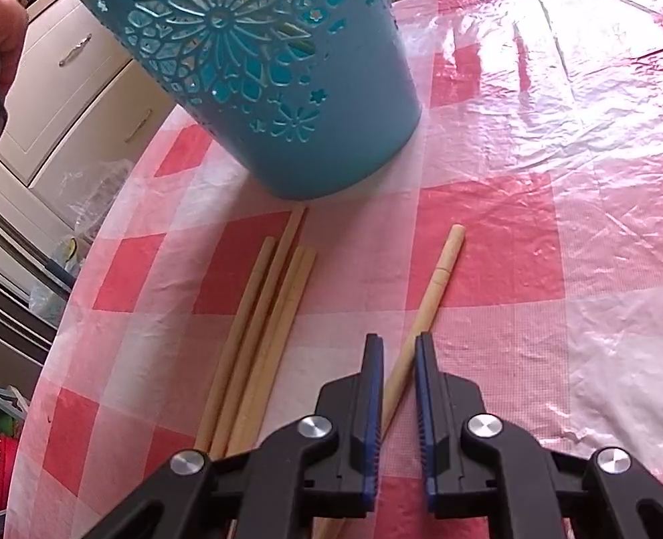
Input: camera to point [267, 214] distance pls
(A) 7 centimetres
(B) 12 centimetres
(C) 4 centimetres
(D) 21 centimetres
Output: D
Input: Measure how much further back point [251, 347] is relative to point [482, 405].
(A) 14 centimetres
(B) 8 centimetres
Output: B
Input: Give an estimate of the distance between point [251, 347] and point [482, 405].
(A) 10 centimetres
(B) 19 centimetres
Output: A
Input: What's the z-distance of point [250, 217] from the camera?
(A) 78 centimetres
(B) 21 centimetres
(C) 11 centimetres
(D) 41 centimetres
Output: B
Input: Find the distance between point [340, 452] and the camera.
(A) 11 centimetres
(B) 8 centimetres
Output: B
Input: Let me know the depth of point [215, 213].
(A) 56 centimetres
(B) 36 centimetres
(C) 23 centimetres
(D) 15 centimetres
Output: C
